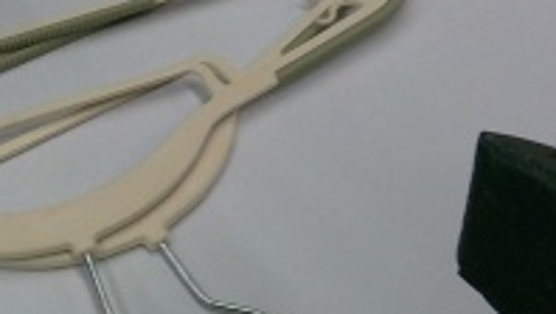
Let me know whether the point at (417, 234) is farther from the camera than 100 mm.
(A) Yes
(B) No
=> A
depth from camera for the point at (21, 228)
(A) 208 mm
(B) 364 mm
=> A
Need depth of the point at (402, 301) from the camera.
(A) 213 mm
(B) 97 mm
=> A
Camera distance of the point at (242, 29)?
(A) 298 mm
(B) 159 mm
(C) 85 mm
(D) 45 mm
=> A
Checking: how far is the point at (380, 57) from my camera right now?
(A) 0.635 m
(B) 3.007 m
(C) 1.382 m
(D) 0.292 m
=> D
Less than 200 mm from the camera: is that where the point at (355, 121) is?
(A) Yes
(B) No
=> B
